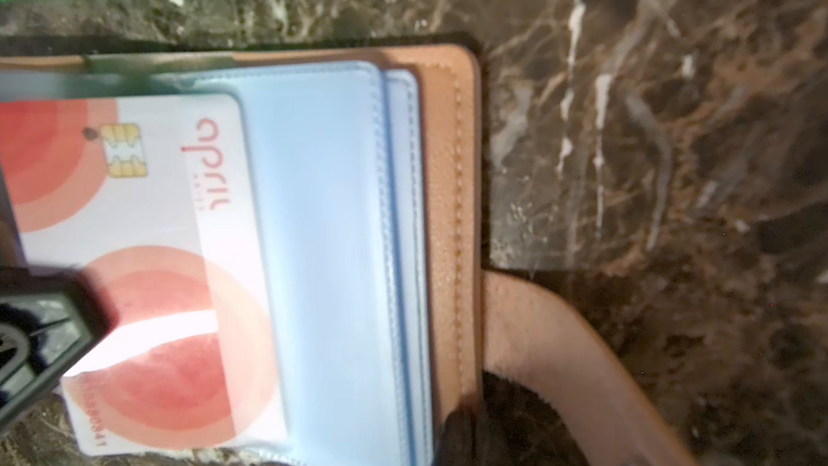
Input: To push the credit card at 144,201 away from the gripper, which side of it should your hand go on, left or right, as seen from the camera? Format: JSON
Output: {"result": "right"}
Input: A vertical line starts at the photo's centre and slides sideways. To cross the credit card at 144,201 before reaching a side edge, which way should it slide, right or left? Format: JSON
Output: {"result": "left"}
